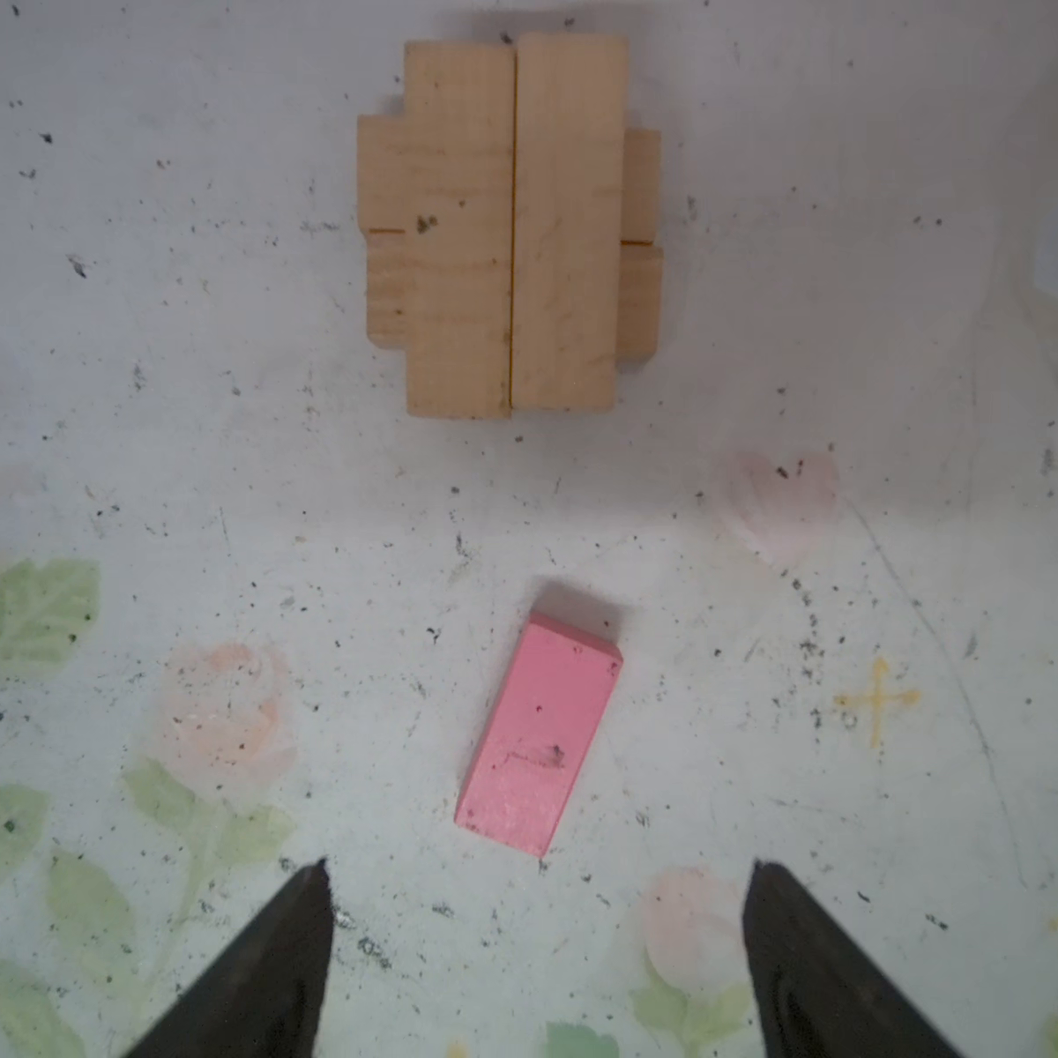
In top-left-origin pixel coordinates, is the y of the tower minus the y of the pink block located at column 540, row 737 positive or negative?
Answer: Negative.
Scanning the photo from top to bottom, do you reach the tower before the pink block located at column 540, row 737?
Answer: Yes.
